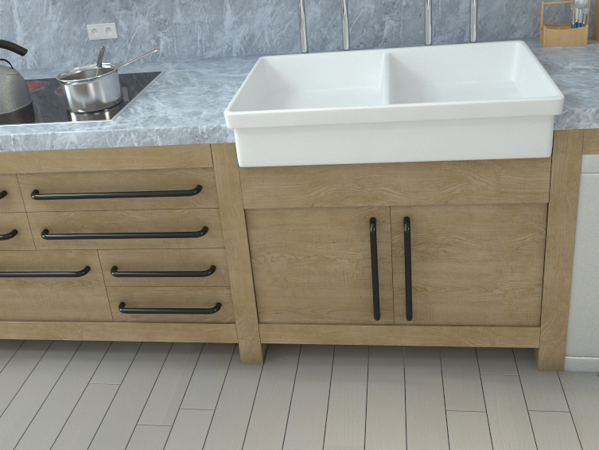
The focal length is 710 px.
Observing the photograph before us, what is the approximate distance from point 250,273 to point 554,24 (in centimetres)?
161

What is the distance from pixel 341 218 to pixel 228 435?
81cm

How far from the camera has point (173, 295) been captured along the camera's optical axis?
8.58 feet

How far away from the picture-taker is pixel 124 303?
2659 millimetres

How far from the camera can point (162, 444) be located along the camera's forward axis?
93.4 inches

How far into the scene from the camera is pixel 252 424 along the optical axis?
2.42m

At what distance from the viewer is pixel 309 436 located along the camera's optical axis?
236 centimetres

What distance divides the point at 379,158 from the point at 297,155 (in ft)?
0.85

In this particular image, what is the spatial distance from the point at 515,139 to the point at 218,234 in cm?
103

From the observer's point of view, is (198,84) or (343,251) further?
(198,84)

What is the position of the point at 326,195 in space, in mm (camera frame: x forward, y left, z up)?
(2342, -89, 98)

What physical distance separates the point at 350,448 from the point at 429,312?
54 centimetres

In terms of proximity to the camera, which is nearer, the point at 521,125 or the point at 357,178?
the point at 521,125

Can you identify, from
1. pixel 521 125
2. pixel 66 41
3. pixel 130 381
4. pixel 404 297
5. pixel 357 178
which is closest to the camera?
pixel 521 125

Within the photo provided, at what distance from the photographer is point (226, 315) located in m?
2.63

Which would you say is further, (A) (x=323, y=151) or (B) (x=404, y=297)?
(B) (x=404, y=297)

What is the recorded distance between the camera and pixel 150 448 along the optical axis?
2.36 meters

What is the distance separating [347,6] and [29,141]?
130cm

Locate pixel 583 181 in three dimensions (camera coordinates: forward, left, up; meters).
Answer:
(2.22, -0.88, 0.13)

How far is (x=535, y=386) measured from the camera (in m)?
2.49

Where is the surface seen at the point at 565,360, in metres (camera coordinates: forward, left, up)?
(2.54, -0.92, -0.47)

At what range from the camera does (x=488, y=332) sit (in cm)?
252

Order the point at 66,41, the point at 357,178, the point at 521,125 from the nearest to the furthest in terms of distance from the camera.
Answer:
the point at 521,125 < the point at 357,178 < the point at 66,41
